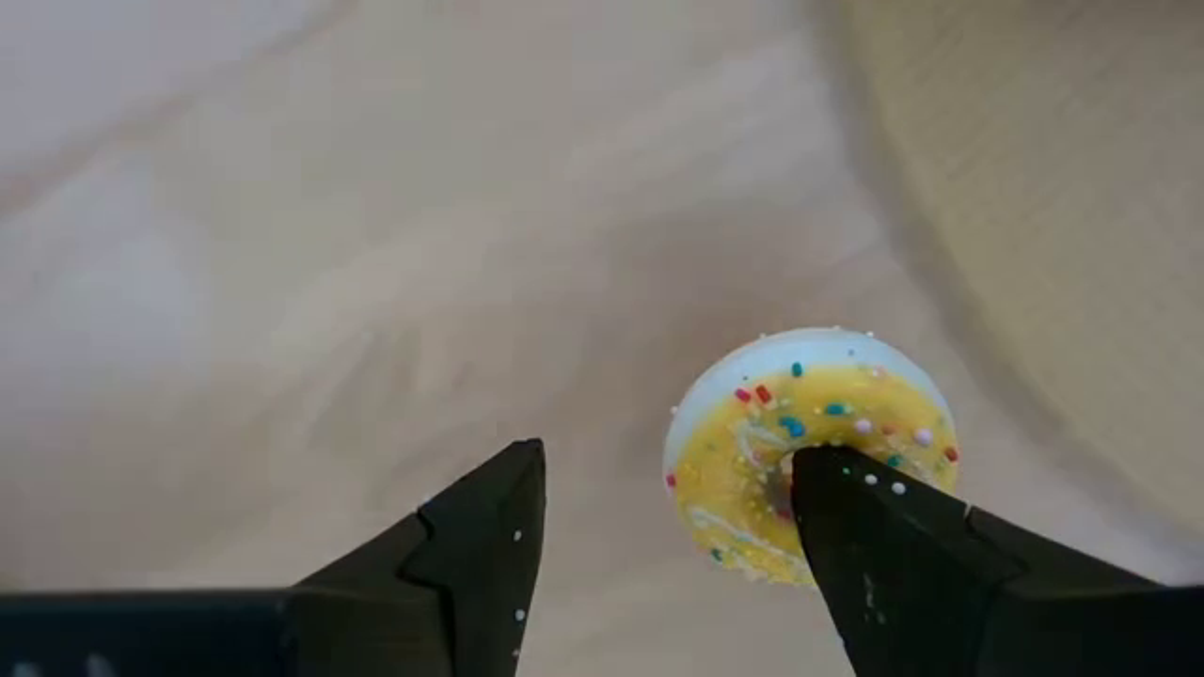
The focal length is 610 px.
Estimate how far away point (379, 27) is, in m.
0.127
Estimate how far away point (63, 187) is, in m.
0.137
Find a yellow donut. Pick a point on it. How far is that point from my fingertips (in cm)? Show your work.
Where the fingertips would meet: pixel (663, 451), depth ≈ 11.0 cm
Yellow donut: pixel (817, 386), depth ≈ 9.7 cm
Forward = object depth − fingertip depth = 9.7 − 11.0 = -1.3 cm
Right of the fingertips ≈ 2.3 cm
Down from the fingertips ≈ -1.2 cm
Total distance = √(forward² + right² + down²) = √((-1.3)² + 2.3² + (-1.2)²) = 2.9 cm
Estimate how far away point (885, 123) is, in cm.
12.3
